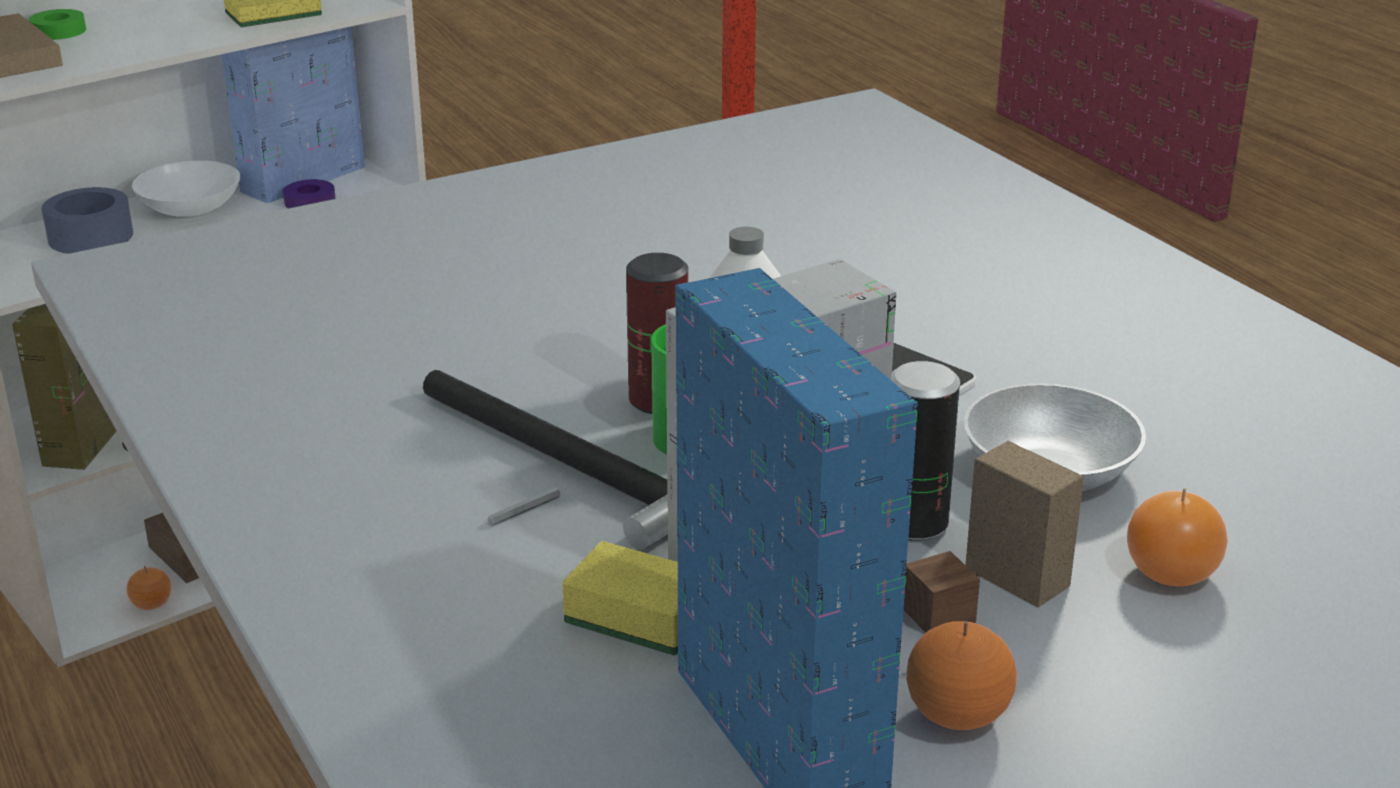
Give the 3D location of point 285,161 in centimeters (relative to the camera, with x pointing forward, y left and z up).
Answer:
(248.2, 56.8, 31.9)

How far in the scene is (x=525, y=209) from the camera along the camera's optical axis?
1.958 m

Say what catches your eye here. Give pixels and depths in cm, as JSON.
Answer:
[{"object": "hammer", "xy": [563, 451], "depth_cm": 148.6}, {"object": "sponge", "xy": [625, 597], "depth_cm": 127.7}]

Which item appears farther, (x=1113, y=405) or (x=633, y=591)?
(x=1113, y=405)

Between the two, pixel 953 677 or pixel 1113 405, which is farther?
pixel 1113 405

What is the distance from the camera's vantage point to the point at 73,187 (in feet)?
8.018

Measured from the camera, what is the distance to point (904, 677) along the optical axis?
4.128 feet

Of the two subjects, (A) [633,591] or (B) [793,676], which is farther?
(A) [633,591]

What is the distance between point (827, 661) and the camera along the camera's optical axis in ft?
3.442

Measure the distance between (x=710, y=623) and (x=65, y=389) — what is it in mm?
1410

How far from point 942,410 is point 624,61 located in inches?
133.57

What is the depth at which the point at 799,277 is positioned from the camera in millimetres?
1311

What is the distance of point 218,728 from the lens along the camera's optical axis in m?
2.348

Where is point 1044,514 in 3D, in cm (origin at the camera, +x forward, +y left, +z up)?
(129.1, -24.5, -8.6)

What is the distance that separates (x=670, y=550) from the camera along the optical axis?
4.470 ft

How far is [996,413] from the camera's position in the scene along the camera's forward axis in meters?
1.523

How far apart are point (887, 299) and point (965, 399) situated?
1.090 ft

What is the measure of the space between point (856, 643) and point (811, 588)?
52 millimetres
